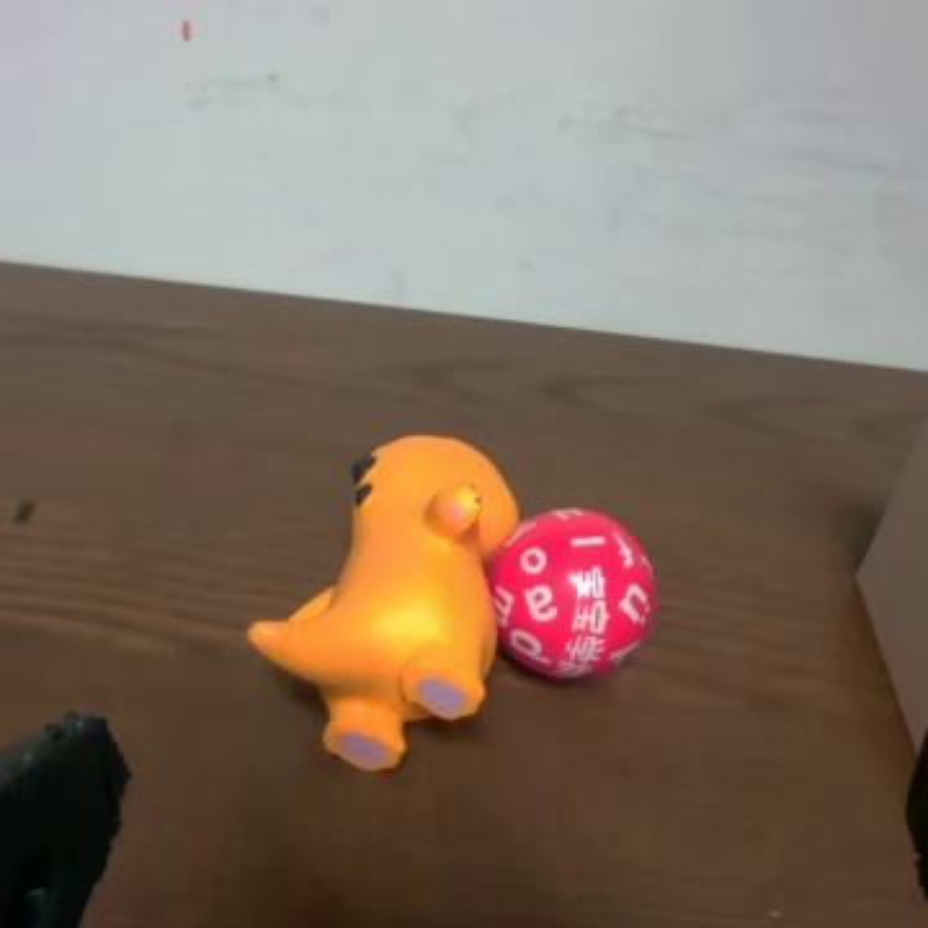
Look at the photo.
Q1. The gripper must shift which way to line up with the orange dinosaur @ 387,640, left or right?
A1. left

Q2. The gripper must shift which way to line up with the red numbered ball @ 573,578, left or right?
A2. right

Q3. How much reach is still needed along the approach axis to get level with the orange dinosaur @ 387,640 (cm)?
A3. 13.4 cm from the fingertips.

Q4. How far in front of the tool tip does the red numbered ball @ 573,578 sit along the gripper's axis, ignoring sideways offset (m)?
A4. Approximately 0.174 m.

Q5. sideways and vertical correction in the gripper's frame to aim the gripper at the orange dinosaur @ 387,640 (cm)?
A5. To line the gripper up with the orange dinosaur @ 387,640 in its own frame, it should move 3.4 cm to the left and 8.6 cm down.

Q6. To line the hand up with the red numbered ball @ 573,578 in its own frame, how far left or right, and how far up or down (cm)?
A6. It's 2.5 cm to the right and 9.1 cm down.

